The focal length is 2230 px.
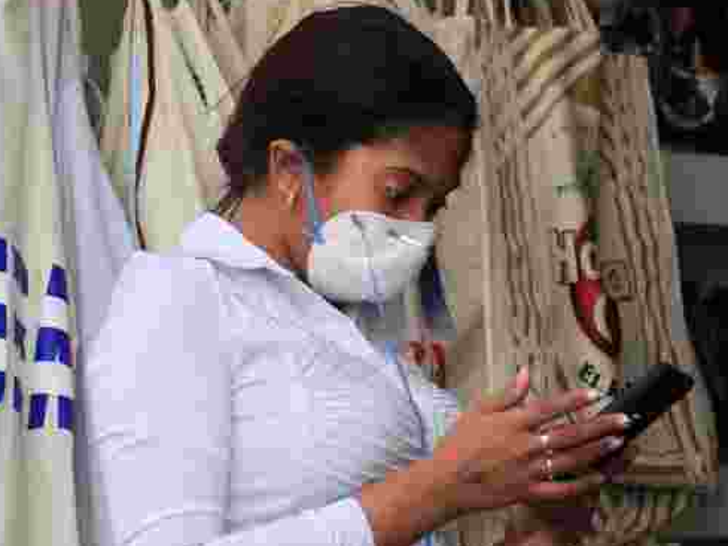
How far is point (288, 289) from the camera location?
224 cm

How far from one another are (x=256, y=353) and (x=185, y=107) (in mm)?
858

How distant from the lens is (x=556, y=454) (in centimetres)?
212

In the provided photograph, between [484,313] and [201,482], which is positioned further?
[484,313]

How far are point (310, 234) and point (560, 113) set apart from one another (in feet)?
2.83

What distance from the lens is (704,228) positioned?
4.44 metres

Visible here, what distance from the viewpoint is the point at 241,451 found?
213 centimetres

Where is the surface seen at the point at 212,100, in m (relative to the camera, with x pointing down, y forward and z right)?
(-0.23, 2.97, -0.20)

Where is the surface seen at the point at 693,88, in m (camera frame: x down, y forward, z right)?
(-0.34, 4.12, 0.61)

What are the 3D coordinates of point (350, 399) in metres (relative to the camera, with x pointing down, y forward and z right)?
(0.12, 2.19, -0.01)

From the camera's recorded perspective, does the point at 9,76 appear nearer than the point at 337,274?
No

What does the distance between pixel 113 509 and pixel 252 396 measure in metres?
0.17

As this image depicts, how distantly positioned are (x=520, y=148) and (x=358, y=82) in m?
0.80

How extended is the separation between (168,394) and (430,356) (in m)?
0.96

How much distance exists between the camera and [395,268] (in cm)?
229

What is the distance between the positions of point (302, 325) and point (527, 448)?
0.90 feet

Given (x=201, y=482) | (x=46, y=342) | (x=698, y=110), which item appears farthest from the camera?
(x=698, y=110)

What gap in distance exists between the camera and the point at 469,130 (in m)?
2.33

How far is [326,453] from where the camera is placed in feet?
7.06

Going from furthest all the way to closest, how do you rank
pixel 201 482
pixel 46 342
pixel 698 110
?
pixel 698 110, pixel 46 342, pixel 201 482

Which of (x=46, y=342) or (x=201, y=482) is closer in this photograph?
(x=201, y=482)

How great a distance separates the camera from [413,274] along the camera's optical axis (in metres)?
2.31

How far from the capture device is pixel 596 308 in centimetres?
303
